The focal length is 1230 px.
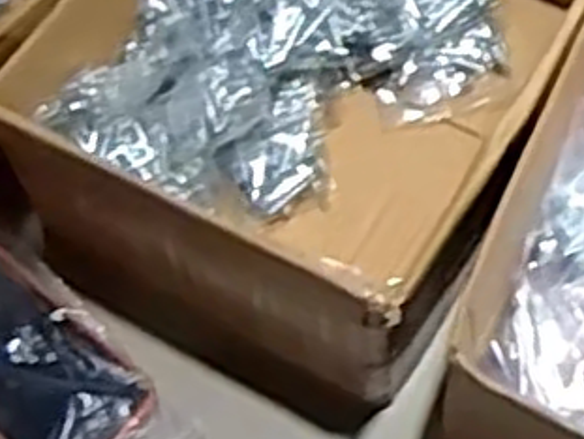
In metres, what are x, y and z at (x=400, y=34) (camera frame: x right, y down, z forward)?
(0.068, -0.115, 0.753)

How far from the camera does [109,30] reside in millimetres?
725

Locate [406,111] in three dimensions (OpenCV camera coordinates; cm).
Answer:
(7.3, -6.9, 77.3)

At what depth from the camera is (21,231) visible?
0.773m

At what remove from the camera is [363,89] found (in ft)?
2.529

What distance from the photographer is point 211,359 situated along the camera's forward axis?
0.712 meters

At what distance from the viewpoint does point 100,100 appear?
2.270ft

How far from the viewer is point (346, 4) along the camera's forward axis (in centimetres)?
74.5

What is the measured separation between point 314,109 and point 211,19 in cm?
9.1

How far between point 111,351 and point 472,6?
0.990 ft

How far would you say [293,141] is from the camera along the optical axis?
2.464 feet

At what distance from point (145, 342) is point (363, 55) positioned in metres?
0.217

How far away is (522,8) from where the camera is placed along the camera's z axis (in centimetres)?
80.5

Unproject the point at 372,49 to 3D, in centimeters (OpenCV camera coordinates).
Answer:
(5.0, -10.5, 75.3)

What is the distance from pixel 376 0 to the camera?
2.455ft

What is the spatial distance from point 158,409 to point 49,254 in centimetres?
11.9
